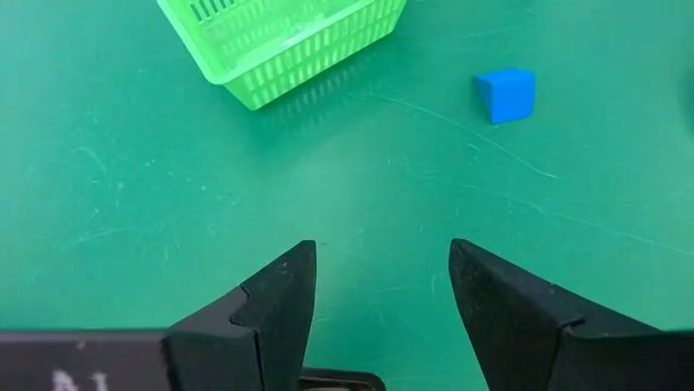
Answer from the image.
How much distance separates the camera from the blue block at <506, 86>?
The camera is separated from the blue block at <506, 86> by 0.229 metres.
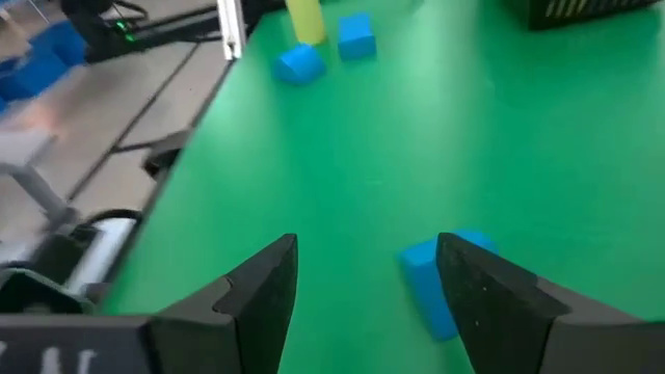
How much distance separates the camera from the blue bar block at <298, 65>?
The camera is separated from the blue bar block at <298, 65> by 0.267 metres.
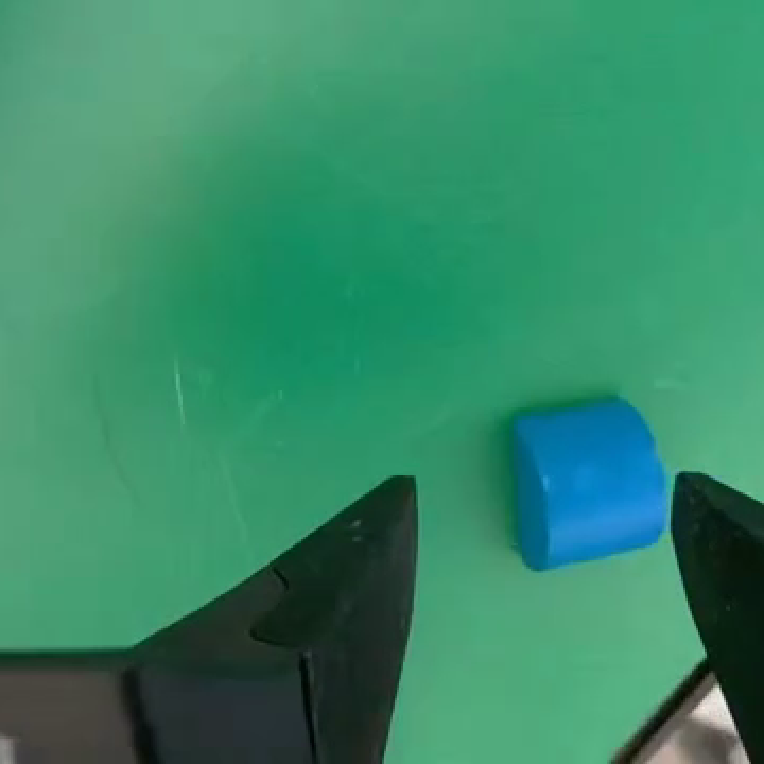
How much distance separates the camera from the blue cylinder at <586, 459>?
The camera is separated from the blue cylinder at <586, 459> by 0.149 metres.
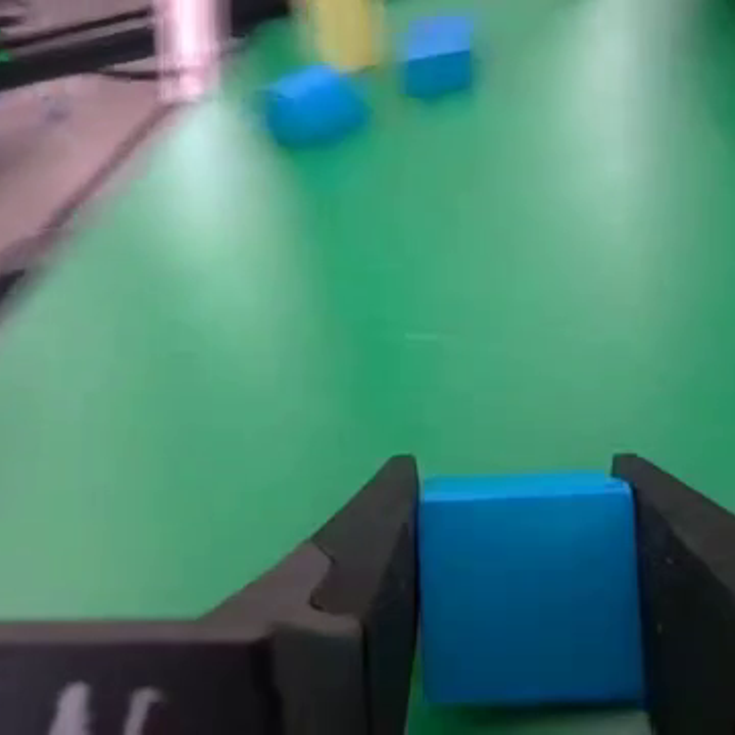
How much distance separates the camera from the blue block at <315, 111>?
The camera is separated from the blue block at <315, 111> by 0.249 metres.
